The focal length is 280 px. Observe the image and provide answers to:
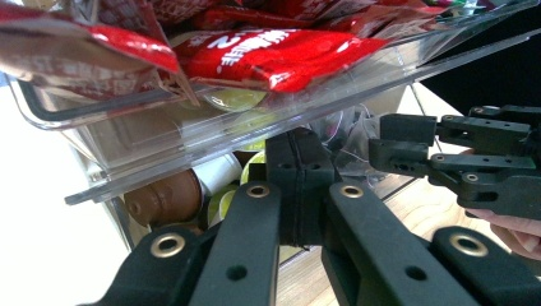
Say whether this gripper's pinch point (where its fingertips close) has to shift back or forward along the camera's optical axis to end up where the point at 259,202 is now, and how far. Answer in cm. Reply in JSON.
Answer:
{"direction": "back", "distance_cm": 3.9}

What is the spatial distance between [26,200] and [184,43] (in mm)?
268

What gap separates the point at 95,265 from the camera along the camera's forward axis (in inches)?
8.62

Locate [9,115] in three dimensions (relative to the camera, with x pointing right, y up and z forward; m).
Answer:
(-0.275, 0.040, 0.290)

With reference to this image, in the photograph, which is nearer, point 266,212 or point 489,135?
point 266,212

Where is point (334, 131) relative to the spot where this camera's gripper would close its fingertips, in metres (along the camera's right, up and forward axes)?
(0.048, 0.021, 0.138)

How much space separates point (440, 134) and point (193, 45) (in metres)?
0.21

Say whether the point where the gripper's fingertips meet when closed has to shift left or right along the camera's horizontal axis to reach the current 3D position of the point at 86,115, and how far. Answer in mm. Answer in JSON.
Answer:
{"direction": "left", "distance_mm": 48}

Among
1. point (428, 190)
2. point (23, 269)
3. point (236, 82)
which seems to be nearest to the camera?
point (236, 82)

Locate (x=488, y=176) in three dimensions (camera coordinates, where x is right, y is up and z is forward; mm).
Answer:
(119, -13, 151)

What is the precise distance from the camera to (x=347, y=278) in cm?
6.9

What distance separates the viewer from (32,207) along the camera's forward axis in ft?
0.78

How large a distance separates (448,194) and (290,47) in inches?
13.85

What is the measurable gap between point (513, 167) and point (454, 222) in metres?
0.19

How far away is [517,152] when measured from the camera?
0.588ft

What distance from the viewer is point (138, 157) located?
0.14 meters

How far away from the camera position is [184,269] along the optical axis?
0.172 ft

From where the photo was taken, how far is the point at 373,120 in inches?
10.20

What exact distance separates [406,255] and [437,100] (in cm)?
47.5

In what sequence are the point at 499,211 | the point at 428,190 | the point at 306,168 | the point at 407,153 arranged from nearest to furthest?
the point at 306,168, the point at 499,211, the point at 407,153, the point at 428,190

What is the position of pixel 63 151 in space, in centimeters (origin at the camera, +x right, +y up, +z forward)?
(-20.8, 0.2, 27.6)

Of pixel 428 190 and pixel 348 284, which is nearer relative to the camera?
pixel 348 284

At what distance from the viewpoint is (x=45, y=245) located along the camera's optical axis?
0.728 ft

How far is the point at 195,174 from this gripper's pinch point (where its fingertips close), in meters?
0.10

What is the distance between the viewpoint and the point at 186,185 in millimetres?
183

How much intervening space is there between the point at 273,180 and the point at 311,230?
0.02 m
